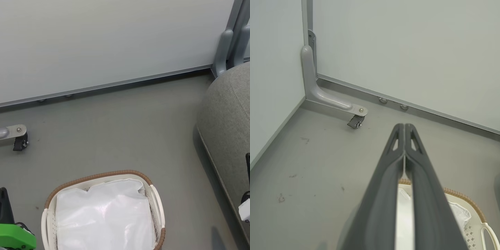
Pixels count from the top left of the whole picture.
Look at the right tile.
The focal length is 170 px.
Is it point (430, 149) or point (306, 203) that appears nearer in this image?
point (306, 203)

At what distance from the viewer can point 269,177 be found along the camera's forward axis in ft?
1.609

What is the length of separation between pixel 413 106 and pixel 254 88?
0.524m

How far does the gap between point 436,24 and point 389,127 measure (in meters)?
0.396

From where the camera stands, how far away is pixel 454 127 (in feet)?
2.535

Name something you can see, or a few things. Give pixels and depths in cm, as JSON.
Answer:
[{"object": "small caster", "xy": [356, 121], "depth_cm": 60.4}, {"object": "pale wall panels", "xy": [420, 52], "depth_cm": 53.3}]

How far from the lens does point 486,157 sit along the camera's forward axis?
0.689 metres

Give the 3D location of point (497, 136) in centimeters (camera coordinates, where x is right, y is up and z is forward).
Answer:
(63.1, -6.2, 79.5)

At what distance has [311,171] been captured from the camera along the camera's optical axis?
0.523 meters

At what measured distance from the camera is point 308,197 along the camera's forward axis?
1.566 ft

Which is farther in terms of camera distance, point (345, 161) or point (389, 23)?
point (345, 161)

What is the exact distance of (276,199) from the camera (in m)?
0.462

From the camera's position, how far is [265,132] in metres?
0.436

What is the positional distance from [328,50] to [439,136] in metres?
0.547

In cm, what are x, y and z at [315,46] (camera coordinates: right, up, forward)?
(-19.9, 26.5, 59.1)

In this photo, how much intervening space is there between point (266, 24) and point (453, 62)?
50.7 centimetres

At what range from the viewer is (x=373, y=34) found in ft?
1.721

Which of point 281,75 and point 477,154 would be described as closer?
point 281,75
